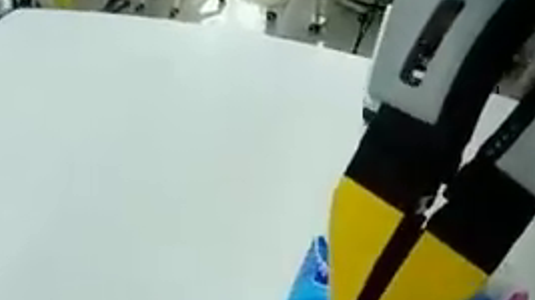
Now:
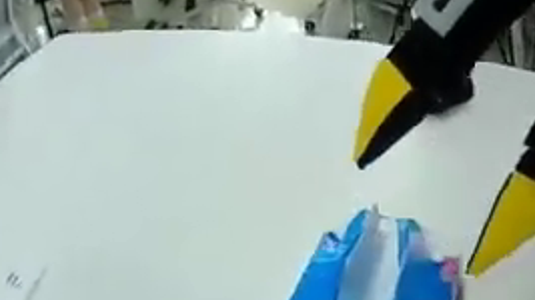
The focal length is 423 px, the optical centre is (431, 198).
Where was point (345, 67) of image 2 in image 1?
[310, 73]
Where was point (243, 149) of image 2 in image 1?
[197, 159]
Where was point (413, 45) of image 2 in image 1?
moved
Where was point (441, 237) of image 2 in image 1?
hidden
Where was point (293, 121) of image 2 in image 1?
[252, 131]
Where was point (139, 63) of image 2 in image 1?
[95, 48]
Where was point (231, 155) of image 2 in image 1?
[184, 165]
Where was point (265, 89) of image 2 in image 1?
[224, 91]
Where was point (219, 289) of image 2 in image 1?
out of view
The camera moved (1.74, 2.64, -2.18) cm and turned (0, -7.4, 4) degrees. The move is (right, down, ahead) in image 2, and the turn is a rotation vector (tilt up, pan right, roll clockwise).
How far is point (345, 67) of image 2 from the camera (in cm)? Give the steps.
Match in image 1: (310, 73)
Lens distortion: too large to triangulate
Depth ~ 50.0 cm
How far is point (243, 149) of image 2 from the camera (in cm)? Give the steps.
Match in image 1: (197, 159)
Lens distortion: too large to triangulate
Depth ~ 37.9 cm
